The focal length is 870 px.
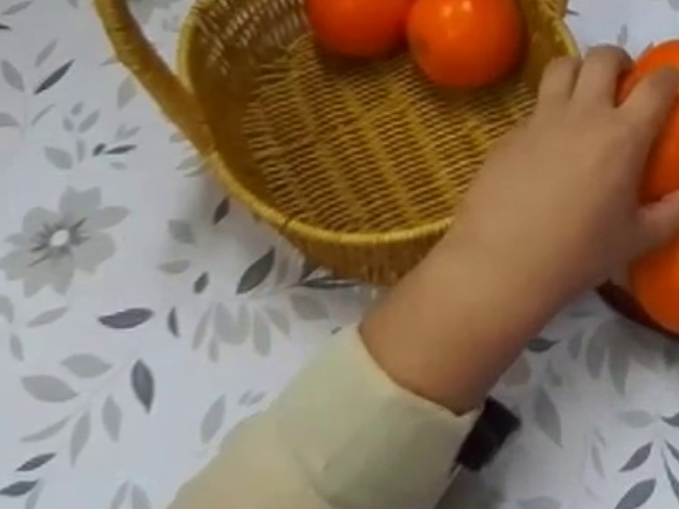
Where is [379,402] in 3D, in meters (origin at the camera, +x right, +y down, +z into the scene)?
(0.017, 0.059, 0.367)

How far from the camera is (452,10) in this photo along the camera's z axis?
56.9cm

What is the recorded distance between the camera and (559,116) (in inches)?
15.73

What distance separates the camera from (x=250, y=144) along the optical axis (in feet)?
2.06

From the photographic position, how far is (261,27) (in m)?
0.65

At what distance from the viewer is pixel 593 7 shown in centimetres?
64.2

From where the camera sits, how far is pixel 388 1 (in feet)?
1.93

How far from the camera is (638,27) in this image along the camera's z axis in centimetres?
62.6

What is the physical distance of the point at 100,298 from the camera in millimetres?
600

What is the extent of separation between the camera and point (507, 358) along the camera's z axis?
0.38 metres
